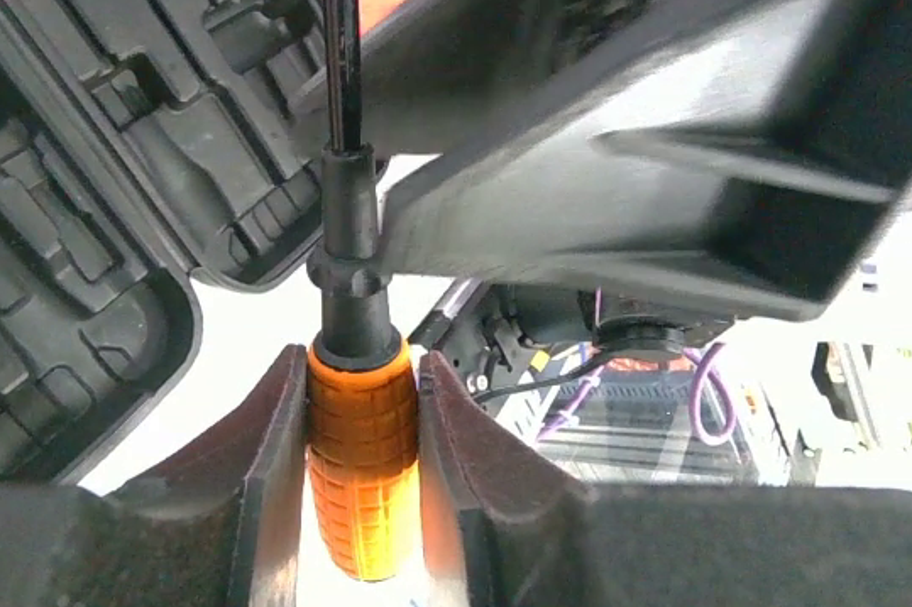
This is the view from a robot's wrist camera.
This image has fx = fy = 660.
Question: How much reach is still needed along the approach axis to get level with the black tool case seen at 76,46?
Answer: 15cm

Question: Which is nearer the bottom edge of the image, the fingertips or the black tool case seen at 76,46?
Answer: the fingertips

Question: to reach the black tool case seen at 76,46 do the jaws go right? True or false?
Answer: false

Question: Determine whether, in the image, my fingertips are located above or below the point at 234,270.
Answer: below

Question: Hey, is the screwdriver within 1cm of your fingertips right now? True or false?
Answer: false

